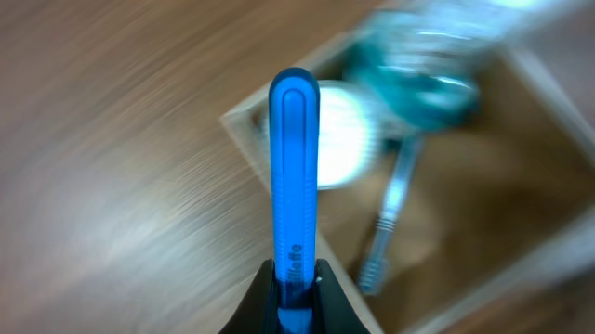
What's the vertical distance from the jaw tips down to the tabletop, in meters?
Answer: The drop is 0.198 metres.
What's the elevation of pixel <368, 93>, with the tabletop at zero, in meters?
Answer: It's 0.081 metres up.
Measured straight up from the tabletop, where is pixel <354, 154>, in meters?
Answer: Its height is 0.079 metres.
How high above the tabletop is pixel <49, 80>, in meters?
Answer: It's 0.000 metres up.
